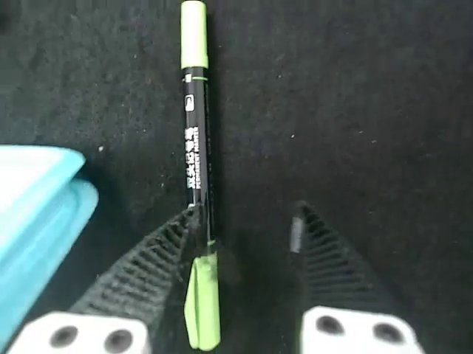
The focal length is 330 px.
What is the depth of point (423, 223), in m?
0.14
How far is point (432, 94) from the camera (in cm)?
13.3
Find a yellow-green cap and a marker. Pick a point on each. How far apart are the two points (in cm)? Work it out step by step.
Yellow-green cap: pixel (194, 57), depth ≈ 13.7 cm
Marker: pixel (201, 307), depth ≈ 13.4 cm
Gap in the image plane ≈ 10.1 cm
Depth gap = 13.7 - 13.4 = 0.3 cm
Distance = √(gap in the image plane² + depth gap²) = √(10.1² + 0.3²) = 10.1 cm
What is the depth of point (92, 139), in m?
0.15
